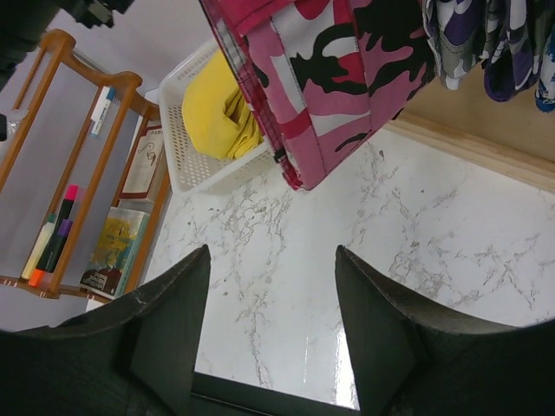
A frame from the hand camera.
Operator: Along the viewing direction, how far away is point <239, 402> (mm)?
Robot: Approx. 545 mm
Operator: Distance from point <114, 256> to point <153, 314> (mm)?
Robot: Approx. 757 mm
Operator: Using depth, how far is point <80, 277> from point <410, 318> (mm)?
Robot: Approx. 877 mm
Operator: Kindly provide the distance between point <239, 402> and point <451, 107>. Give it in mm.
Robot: Approx. 577 mm
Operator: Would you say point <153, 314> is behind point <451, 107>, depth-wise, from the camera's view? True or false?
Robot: False
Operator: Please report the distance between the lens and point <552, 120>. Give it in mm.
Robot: Approx. 446 mm
